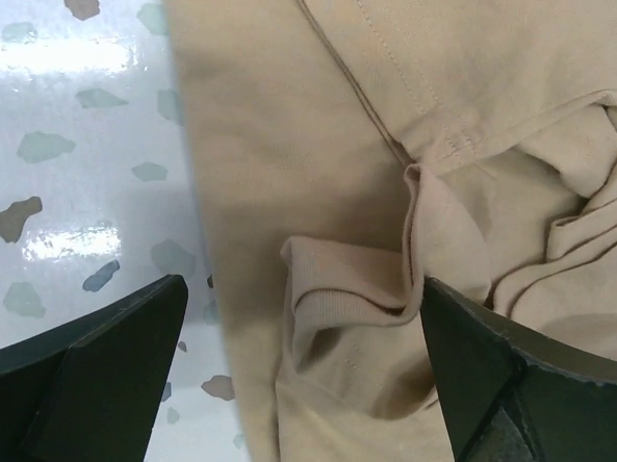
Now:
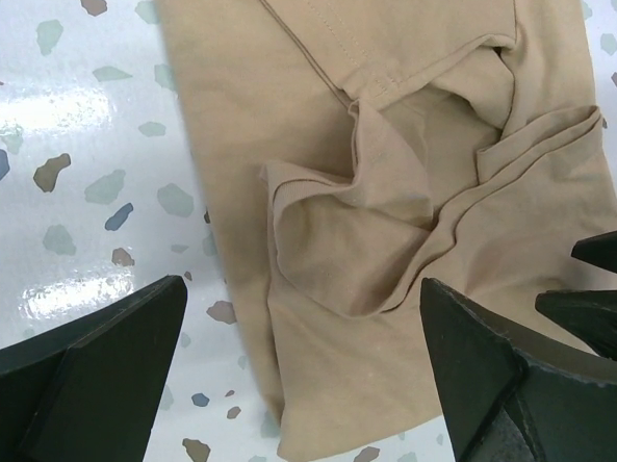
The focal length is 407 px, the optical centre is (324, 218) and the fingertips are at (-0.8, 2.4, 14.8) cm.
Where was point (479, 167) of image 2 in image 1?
[550, 241]
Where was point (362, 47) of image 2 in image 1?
[434, 89]
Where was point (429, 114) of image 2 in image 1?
[502, 175]
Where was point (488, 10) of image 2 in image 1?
[607, 56]
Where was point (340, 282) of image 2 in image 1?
[366, 372]
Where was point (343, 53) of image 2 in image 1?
[408, 95]
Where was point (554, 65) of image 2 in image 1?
out of view
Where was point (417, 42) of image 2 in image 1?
[508, 90]
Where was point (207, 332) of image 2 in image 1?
[200, 407]
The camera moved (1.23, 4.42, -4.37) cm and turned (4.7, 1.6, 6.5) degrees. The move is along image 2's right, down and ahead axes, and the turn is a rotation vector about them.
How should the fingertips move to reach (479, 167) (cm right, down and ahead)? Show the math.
Match in image 1: (550, 241)
Lens distortion: small
With the camera's turn undone = (550, 241) rotated by (-4.7, -1.6, -6.5) degrees = (540, 249)
Parallax in y = 249 - 167 = 82 px
Pixels from centre = 249 - 218 = 31 px
Depth = (focal length · move down - pixels from centre · move ahead) / parallax = (407 · 4.42 - 31 · (-4.37)) / 82 = (1798.94 - (-135.47)) / 82 = 1934.41 / 82 = 23.6 cm
Right of the camera = (x - centre x) · depth / focal length = (479 - 324) · 23.6 / 407 = 9.0 cm
Down from the camera = (y - centre y) · depth / focal length = (167 - 218) · 23.6 / 407 = -3.0 cm
From the fingertips = (right, down, depth) - fingertips = (9.0, -3.0, 23.6) - (-0.8, 2.4, 14.8) = (9.8, -5.4, 8.8) cm
Between the fingers? no
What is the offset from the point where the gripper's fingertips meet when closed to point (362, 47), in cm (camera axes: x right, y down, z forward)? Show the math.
Match in image 1: (434, 89)
Lens distortion: small
With the camera's turn undone = (434, 89) rotated by (-4.7, -1.6, -6.5) degrees = (407, 115)
Parallax in y = 115 - 47 = 68 px
Pixels from centre = 115 - 218 = -103 px
Depth = (focal length · move down - pixels from centre · move ahead) / parallax = (407 · 4.42 - (-103) · (-4.37)) / 68 = (1798.94 - 450.11) / 68 = 1348.83 / 68 = 19.8 cm
Right of the camera = (x - centre x) · depth / focal length = (362 - 324) · 19.8 / 407 = 1.8 cm
Down from the camera = (y - centre y) · depth / focal length = (47 - 218) · 19.8 / 407 = -8.3 cm
From the fingertips = (right, down, depth) - fingertips = (1.8, -8.3, 19.8) - (-0.8, 2.4, 14.8) = (2.6, -10.7, 5.0) cm
Between the fingers? no
